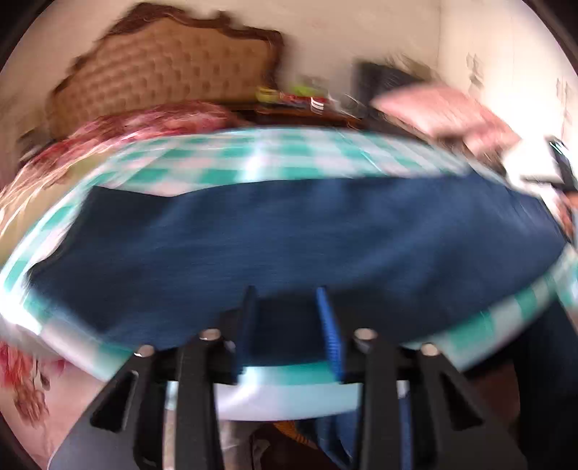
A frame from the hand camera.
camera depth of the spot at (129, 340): 97mm
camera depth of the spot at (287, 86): 1315mm
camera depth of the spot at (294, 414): 87mm
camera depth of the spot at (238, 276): 145mm
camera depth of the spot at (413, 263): 152mm
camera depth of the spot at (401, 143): 546mm
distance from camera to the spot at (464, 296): 127mm
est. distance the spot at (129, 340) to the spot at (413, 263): 203mm
